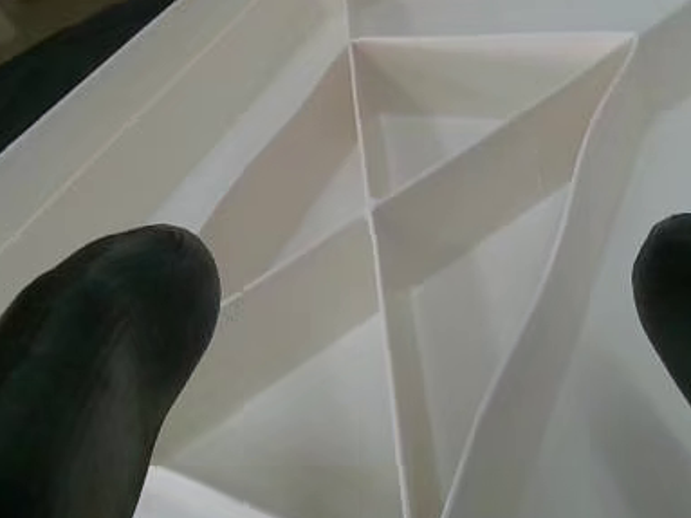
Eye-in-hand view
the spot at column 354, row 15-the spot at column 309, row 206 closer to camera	The spot at column 309, row 206.
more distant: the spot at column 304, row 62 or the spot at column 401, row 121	The spot at column 304, row 62.
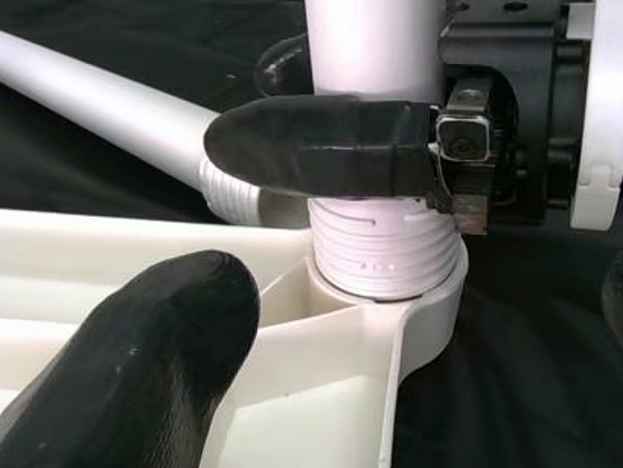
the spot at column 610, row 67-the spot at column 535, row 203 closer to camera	The spot at column 610, row 67.
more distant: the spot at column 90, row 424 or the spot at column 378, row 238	The spot at column 378, row 238.
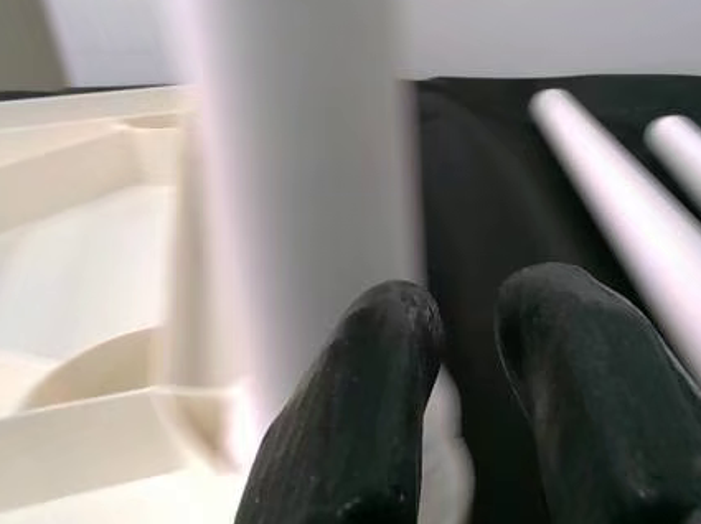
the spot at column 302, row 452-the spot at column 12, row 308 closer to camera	The spot at column 302, row 452.
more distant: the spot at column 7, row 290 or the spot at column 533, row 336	The spot at column 7, row 290.
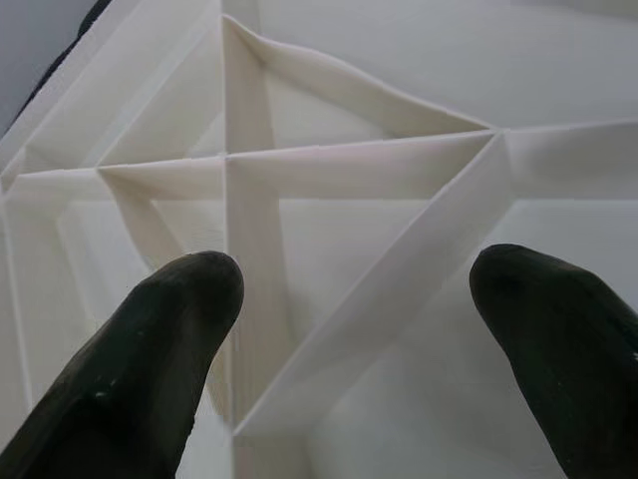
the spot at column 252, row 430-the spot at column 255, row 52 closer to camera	The spot at column 252, row 430.
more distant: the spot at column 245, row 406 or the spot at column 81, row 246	The spot at column 81, row 246.
